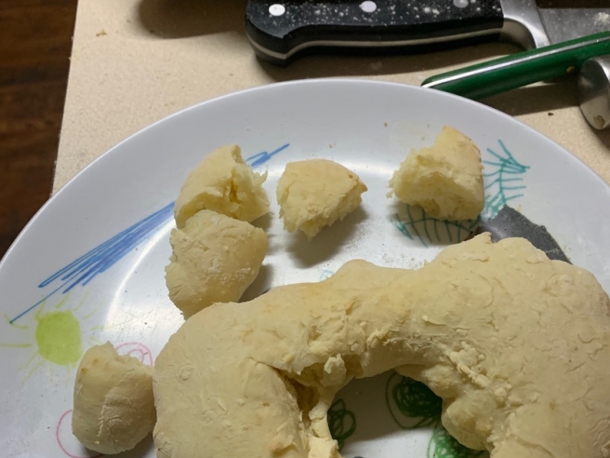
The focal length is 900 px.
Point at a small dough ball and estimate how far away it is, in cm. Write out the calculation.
Position in the image: (213, 261)
Edge pixels: (171, 299), (251, 224)
Apparent size = √((251 − 171)² + (299 − 224)²) = 110 px
Physical size ≈ 4.0 cm
Distance = focal length × physical size ÷ apparent size = 900 × 4.0 ÷ 110 = 32.7 cm
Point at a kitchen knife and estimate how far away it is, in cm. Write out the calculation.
Position in the image: (390, 20)
Edge pixels: (245, 26), (540, 18)
Apparent size = √((540 − 245)² + (26 − 18)²) = 295 px
Physical size ≈ 13.5 cm
Distance = focal length × physical size ÷ apparent size = 900 × 13.5 ÷ 295 = 41.2 cm
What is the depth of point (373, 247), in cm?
36.3
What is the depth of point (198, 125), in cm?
38.4
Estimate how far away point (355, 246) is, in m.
0.36
